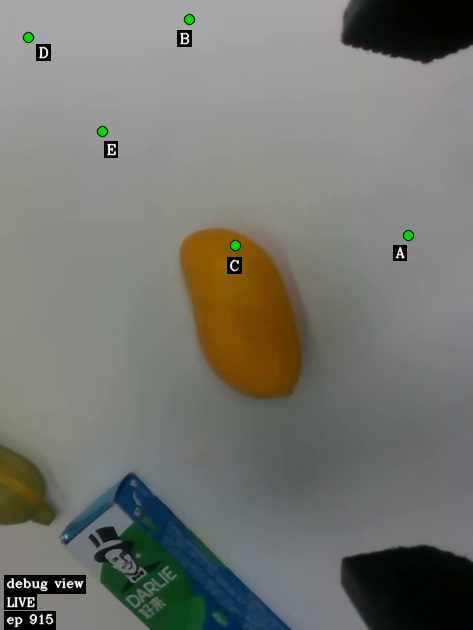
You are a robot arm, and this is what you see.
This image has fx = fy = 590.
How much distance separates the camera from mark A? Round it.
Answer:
39 centimetres
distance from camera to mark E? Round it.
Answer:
40 centimetres
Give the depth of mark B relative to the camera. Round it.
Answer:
37 centimetres
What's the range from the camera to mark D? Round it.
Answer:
39 centimetres
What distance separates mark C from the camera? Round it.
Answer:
37 centimetres
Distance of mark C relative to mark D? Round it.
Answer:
19 centimetres
